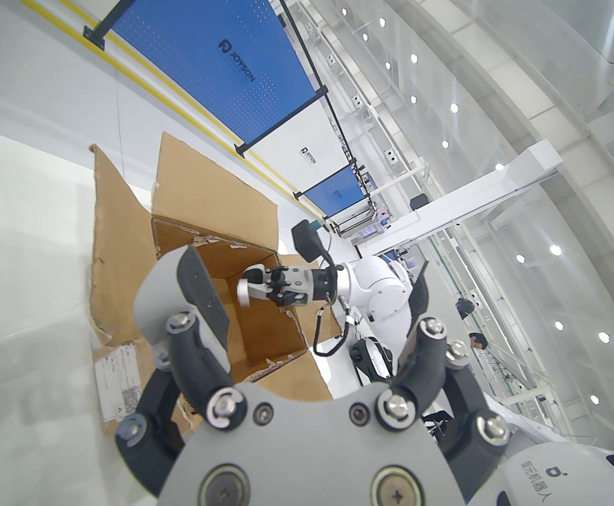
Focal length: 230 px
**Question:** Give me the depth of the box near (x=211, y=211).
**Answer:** 14.7 inches

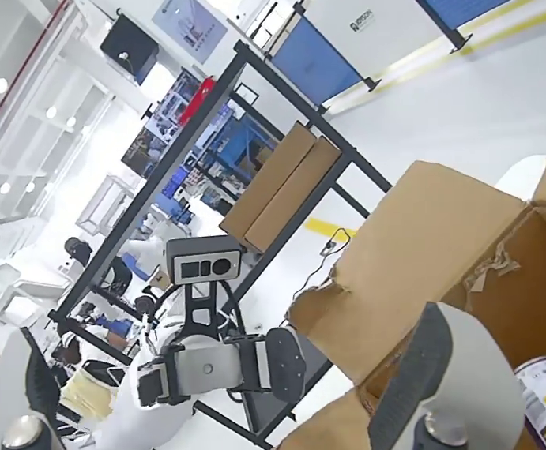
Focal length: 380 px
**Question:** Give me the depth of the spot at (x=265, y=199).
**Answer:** 37.1 inches

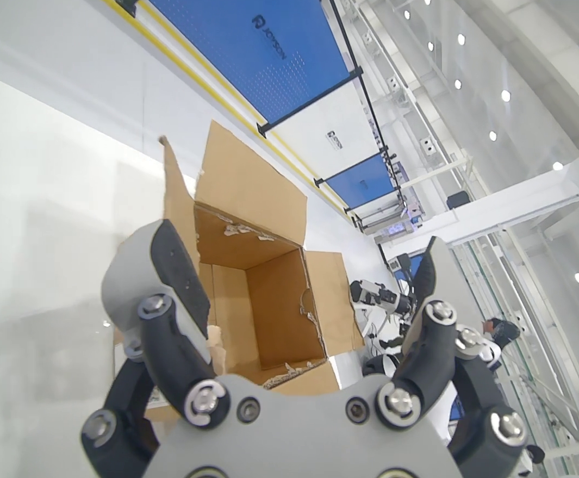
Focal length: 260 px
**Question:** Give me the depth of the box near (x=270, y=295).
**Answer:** 23.4 inches

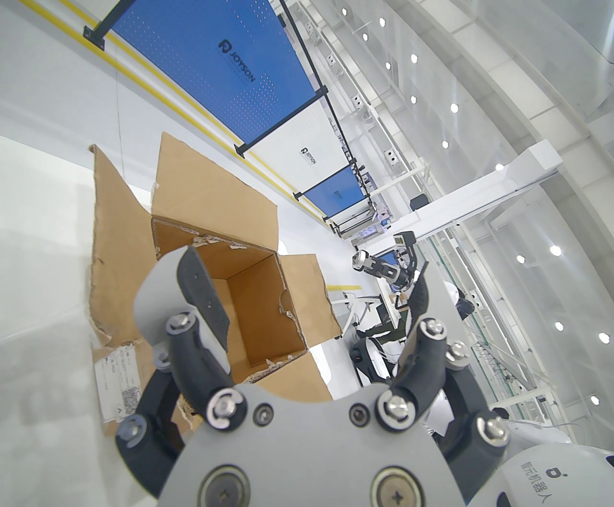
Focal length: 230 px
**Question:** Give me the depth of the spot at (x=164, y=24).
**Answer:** 54.8 inches

